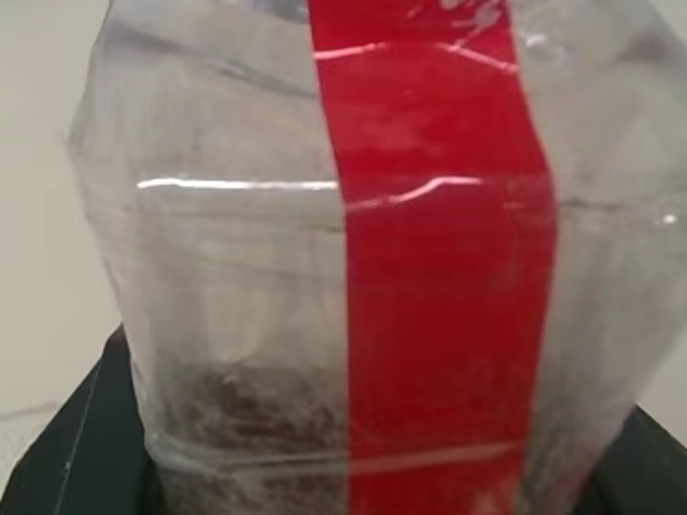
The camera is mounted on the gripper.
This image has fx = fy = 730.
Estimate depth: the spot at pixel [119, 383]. 7.0 centimeters.
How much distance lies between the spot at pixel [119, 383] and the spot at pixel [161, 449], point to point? 1.2 centimeters.
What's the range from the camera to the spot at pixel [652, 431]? 7.6 centimeters.
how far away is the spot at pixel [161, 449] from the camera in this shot 6.1 centimeters.
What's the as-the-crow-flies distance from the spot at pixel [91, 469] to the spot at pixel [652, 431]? 5.5 centimeters.
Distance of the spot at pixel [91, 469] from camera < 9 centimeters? Yes.
